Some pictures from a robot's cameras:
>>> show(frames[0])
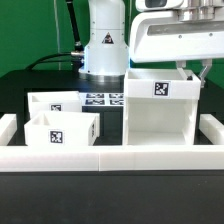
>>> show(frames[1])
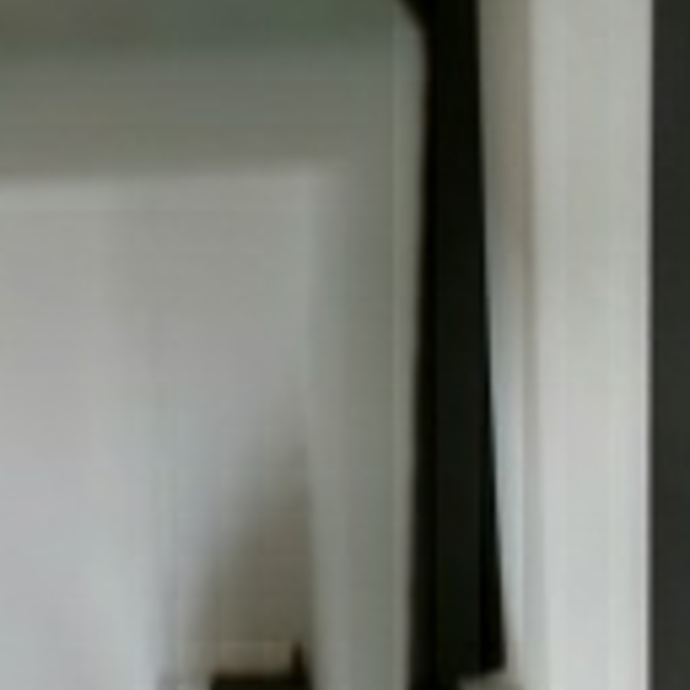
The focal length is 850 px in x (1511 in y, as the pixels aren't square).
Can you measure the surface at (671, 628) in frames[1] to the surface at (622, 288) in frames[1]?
2.9 inches.
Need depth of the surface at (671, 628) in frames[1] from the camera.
8.3 inches.
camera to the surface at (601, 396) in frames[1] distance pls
6.3 inches.
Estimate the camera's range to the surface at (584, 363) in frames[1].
6.2 inches.
